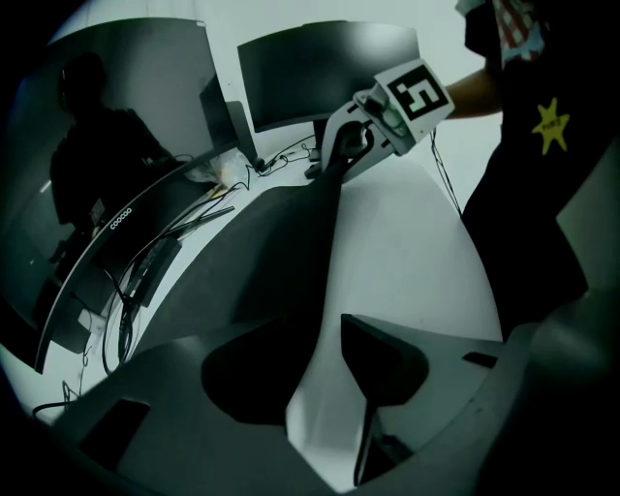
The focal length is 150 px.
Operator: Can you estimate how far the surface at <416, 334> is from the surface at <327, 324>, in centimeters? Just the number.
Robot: 8.2
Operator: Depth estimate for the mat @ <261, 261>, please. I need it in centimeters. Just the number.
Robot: 16.0
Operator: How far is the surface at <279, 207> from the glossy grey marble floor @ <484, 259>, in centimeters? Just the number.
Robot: Glossy grey marble floor not found
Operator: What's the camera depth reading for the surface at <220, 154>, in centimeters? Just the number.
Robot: 26.9
